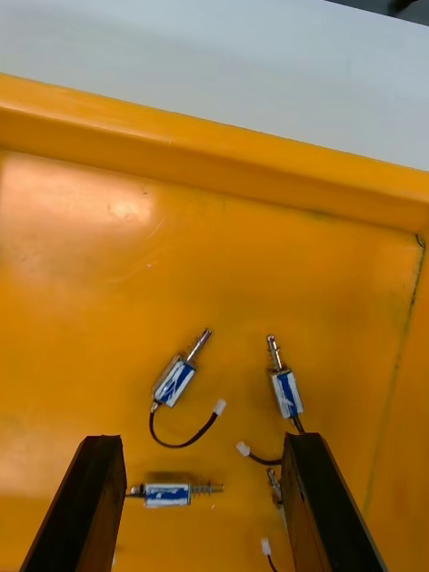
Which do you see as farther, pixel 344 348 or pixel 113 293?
pixel 344 348

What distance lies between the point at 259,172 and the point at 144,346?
0.127 metres

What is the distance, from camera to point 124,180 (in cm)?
21.8

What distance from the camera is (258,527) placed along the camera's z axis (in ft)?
0.827

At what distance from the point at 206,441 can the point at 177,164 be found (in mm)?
178

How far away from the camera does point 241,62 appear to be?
22.1 cm

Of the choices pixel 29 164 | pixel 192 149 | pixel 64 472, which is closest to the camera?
pixel 192 149

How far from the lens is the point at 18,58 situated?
0.204 meters

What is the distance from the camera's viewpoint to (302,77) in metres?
0.227

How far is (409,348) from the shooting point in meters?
0.249

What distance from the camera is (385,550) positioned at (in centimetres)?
24.2

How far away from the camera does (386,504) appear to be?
0.247 m

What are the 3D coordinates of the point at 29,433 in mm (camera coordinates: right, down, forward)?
(-118, 94, 225)

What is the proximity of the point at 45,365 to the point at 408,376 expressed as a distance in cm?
24.0

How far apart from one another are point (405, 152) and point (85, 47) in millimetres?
216

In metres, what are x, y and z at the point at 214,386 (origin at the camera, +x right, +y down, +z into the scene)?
(0.000, 0.066, 0.238)

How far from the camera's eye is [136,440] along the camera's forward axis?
0.770ft

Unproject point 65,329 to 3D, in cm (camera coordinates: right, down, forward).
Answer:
(-9.3, 2.7, 22.2)

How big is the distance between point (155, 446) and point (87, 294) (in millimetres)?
110

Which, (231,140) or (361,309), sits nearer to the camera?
(231,140)

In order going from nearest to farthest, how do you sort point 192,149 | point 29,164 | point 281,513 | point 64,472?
1. point 192,149
2. point 29,164
3. point 64,472
4. point 281,513

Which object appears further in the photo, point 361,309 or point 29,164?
point 361,309

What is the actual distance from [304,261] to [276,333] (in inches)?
2.04
